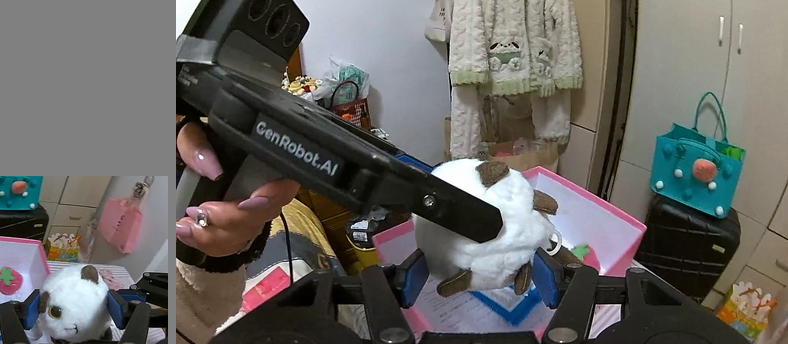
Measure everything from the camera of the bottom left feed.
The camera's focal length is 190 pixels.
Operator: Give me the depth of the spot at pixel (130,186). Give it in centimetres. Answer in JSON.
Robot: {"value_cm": 115.4}
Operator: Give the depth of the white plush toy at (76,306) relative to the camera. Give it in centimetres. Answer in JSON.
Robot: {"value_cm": 13.6}
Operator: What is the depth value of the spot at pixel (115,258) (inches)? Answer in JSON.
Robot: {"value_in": 50.6}
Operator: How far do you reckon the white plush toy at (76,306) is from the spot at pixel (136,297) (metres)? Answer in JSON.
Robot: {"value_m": 0.081}
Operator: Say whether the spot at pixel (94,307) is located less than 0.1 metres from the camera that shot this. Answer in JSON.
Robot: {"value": false}
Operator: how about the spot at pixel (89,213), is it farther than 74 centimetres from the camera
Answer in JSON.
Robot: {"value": true}
